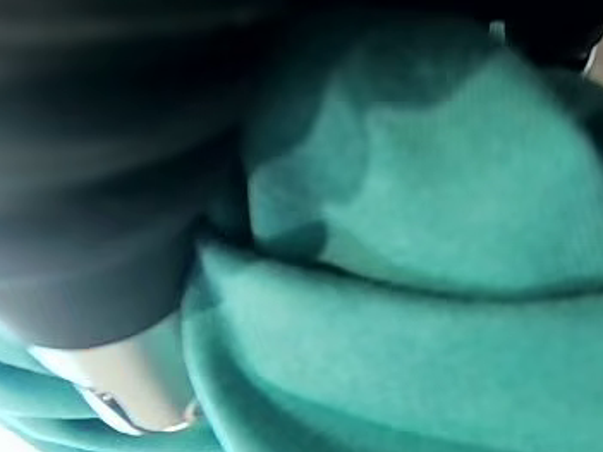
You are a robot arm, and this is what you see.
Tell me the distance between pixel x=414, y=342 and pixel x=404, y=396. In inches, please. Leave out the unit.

0.3

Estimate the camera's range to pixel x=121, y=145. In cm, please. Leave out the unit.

6.9

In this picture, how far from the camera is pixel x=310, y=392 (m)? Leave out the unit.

0.070

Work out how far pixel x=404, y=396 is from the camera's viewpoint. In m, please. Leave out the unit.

0.063

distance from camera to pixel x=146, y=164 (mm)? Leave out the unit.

72

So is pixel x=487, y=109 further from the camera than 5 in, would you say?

no

